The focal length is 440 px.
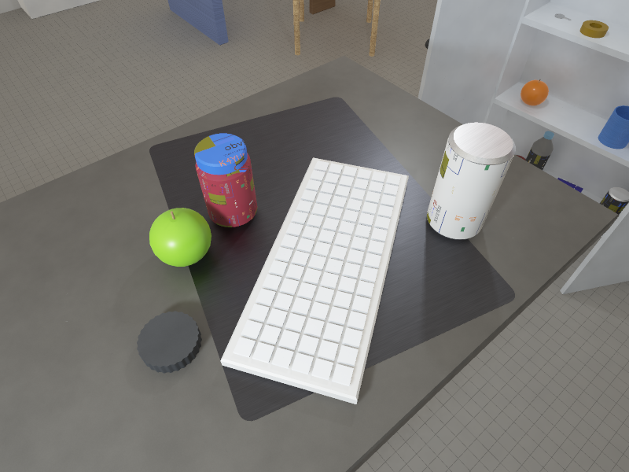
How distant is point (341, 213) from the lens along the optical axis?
51.6 centimetres

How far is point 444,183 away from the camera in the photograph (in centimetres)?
46.5

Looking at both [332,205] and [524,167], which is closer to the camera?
[332,205]

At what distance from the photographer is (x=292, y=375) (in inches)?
15.47

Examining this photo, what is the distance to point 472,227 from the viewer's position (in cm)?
49.2

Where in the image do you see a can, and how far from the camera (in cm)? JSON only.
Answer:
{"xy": [469, 179], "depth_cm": 43.8}

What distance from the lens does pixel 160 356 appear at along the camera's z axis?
40.5cm

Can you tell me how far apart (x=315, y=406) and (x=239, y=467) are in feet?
0.262

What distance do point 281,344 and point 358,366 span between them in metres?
0.074

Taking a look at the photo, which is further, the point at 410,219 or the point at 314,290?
the point at 410,219

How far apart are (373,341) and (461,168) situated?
0.193m

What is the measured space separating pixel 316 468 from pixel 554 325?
111.7 centimetres

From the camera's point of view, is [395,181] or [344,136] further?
[344,136]

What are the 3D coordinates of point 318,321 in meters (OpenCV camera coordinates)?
(0.003, 0.083, 0.425)

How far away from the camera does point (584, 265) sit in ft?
3.917

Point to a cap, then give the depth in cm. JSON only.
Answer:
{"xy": [169, 341], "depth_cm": 41.4}

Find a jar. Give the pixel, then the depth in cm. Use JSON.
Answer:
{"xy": [226, 179], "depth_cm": 46.1}

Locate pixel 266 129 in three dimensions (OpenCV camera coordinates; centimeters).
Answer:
(-7.1, -15.9, 65.0)

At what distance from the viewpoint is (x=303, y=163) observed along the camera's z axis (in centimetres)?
60.0

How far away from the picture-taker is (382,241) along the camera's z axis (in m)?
0.491

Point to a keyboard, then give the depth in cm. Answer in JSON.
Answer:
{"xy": [322, 282], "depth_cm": 45.3}
